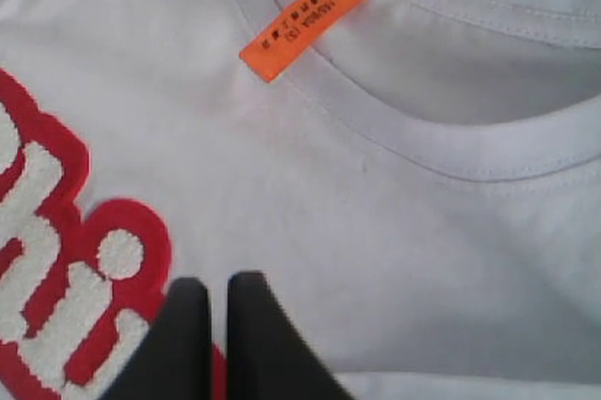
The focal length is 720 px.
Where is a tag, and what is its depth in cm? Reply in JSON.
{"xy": [305, 19], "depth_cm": 23.6}
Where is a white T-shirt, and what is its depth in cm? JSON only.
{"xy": [451, 190], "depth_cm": 22.1}
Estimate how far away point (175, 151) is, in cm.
26.1
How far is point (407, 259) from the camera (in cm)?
22.3
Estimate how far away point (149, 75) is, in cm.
27.2
